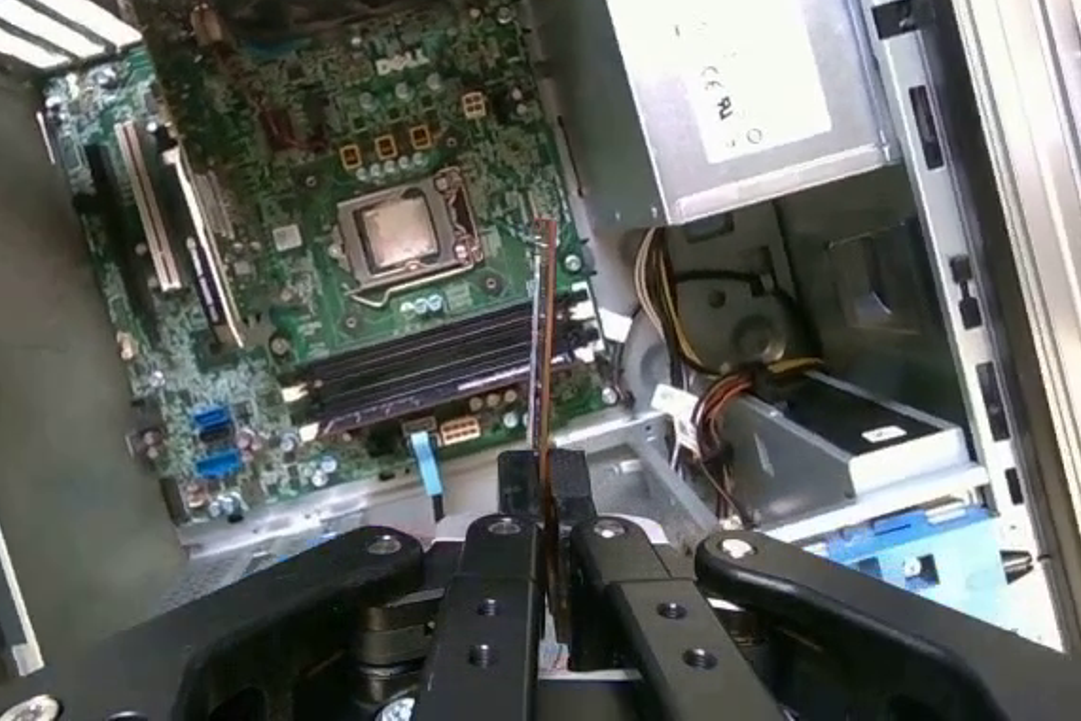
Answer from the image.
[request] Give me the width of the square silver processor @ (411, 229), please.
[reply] approximately 6.9 centimeters
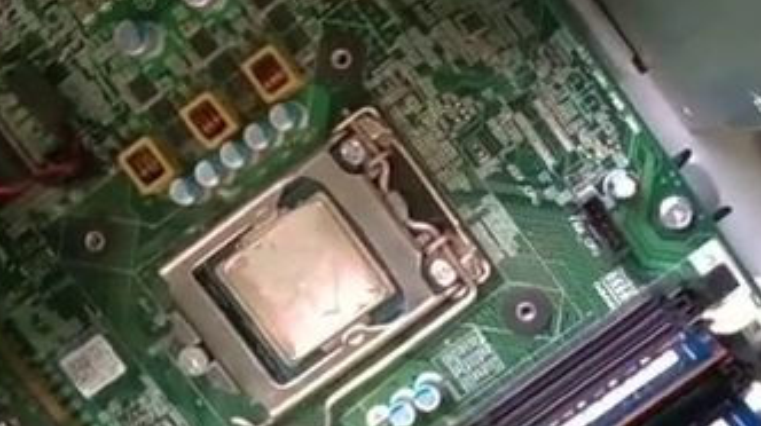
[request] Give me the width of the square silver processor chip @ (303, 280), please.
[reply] approximately 3.3 centimeters
